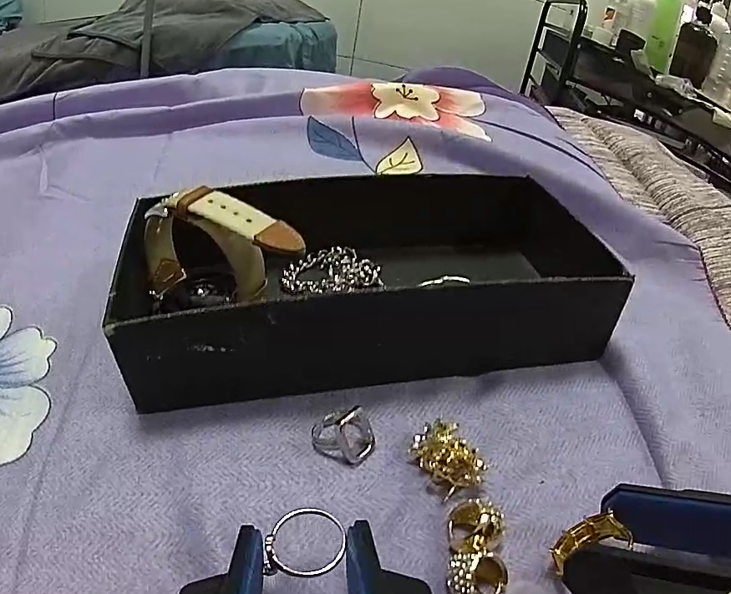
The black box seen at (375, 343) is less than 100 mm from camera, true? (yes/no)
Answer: no
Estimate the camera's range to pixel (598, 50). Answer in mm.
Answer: 687 mm
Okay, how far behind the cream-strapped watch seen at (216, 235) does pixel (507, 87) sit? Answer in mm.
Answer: 1117 mm
